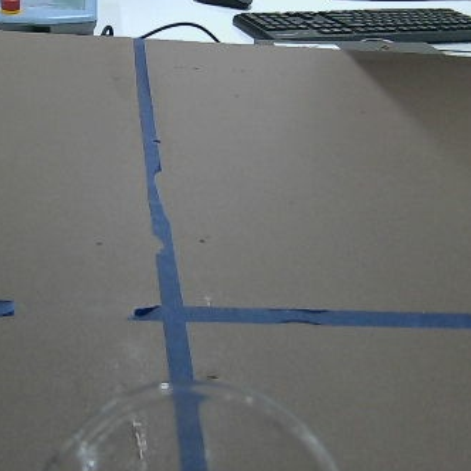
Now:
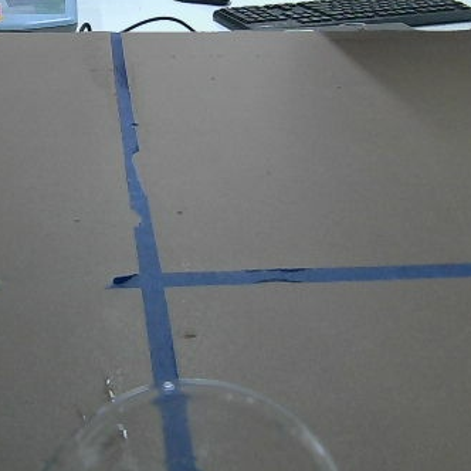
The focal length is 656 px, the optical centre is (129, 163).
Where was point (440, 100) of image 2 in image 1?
[465, 132]
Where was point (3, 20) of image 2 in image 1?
[23, 13]
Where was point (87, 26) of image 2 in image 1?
[109, 29]
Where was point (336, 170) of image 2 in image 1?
[360, 204]
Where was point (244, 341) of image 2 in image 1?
[266, 385]
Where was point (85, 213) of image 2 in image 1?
[107, 235]
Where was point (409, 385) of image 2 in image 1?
[430, 443]
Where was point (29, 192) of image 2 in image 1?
[50, 209]
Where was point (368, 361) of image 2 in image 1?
[390, 415]
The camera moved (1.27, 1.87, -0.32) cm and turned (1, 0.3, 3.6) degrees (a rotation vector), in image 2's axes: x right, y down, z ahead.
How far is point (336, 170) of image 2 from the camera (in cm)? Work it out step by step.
Match in image 1: (360, 204)
Lens distortion: small
Without the rotation = (360, 204) rotated by (-1, -0.3, -3.6) degrees = (359, 201)
Parallax in y = 201 - 170 = 31 px
Pixels from centre = 201 - 163 = 38 px
Depth = (focal length * move down - pixels from centre * move ahead) / parallax = (656 * 1.87 - 38 * (-0.32)) / 31 = (1226.72 - (-12.16)) / 31 = 1238.88 / 31 = 40.0 cm
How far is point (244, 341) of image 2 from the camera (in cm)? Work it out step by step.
Match in image 1: (266, 385)
Lens distortion: small
Without the rotation = (266, 385) rotated by (-1, -0.3, -3.6) degrees = (277, 389)
Parallax in y = 389 - 341 = 48 px
Pixels from centre = 389 - 163 = 226 px
Depth = (focal length * move down - pixels from centre * move ahead) / parallax = (656 * 1.87 - 226 * (-0.32)) / 48 = (1226.72 - (-72.32)) / 48 = 1299.04 / 48 = 27.1 cm
